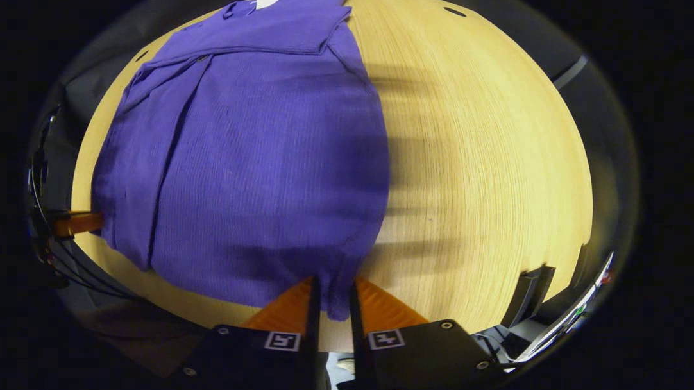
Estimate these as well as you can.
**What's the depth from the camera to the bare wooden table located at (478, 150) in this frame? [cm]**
15.7 cm

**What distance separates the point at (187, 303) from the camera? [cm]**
12.4 cm

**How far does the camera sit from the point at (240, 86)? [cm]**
14.2 cm

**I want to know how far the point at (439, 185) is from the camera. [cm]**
15.1 cm

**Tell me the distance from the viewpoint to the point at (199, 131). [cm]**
13.5 cm

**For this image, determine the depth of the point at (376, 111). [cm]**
14.9 cm

